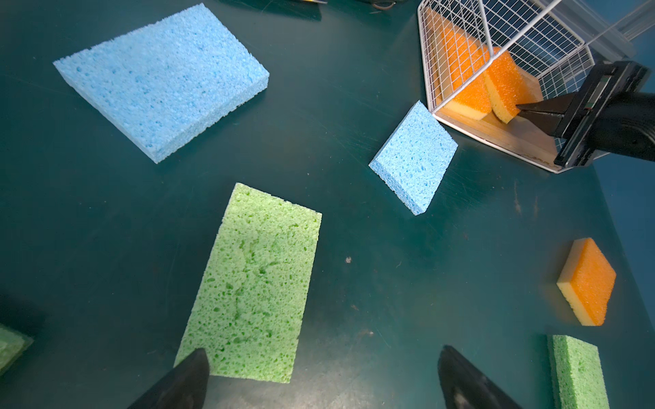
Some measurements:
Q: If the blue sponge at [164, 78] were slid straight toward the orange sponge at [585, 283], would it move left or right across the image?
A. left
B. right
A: B
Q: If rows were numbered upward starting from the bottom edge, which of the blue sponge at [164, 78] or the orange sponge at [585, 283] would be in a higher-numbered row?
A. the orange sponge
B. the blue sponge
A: B
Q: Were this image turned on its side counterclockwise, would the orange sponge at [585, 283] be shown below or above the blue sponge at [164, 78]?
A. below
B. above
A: B
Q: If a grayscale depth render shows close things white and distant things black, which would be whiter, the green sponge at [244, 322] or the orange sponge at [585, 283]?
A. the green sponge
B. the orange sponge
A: A
